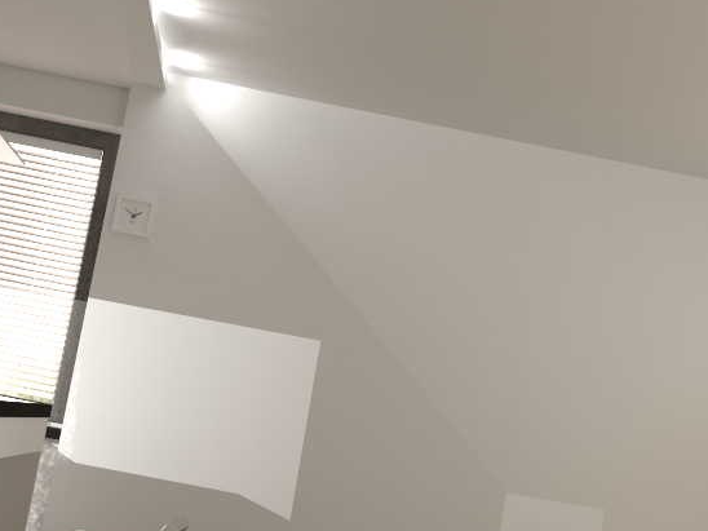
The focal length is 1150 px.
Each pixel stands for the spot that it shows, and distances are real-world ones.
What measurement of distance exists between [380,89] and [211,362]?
1.44 meters

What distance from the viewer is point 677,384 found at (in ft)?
18.0

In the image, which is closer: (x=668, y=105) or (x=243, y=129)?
(x=668, y=105)

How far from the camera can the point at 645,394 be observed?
5449 mm

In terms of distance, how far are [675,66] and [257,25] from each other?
5.15 ft

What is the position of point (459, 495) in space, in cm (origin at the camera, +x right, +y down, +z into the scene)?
(49, 106, 529)

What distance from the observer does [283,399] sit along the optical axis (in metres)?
5.26

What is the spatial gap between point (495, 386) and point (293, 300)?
1.02 m

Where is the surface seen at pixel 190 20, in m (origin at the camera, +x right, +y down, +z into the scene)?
(-0.66, -0.98, 4.65)

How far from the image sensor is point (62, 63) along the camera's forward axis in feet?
17.2

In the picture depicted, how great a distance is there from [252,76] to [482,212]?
1.24 metres

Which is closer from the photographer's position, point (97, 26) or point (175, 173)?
point (97, 26)

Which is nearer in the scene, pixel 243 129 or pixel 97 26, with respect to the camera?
pixel 97 26

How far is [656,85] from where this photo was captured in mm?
4502

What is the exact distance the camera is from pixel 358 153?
5452mm

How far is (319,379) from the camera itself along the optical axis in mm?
5291

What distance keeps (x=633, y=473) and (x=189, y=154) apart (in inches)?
100

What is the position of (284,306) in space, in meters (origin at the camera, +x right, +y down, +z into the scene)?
(-0.32, 0.19, 5.32)

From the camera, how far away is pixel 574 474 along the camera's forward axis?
17.6 feet

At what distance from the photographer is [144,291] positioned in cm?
526

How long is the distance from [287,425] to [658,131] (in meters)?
2.06
